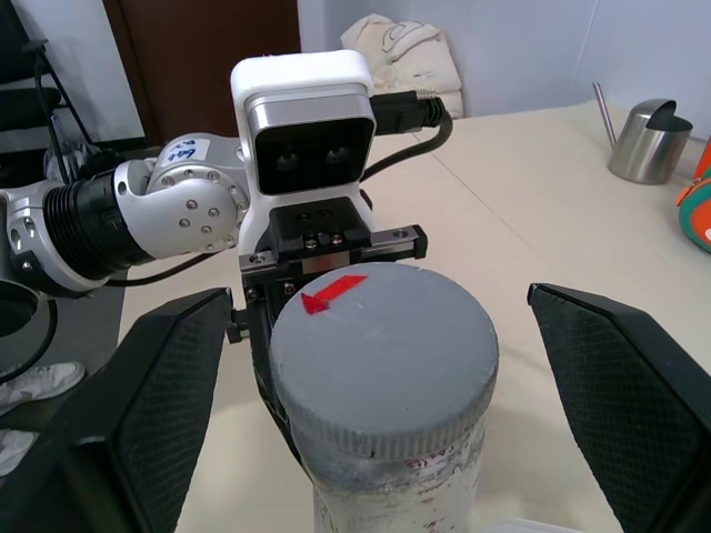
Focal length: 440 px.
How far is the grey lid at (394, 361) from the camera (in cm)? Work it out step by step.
True size ≈ 4.6 cm
Edge pixels: (271, 361), (497, 361)
Apparent size = 497 − 271 = 226 px
Depth = focal length × true size ÷ apparent size = 440 × 4.6 ÷ 226 = 9.0 cm
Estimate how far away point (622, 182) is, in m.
0.568
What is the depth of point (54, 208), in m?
0.238
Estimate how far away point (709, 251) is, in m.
0.438
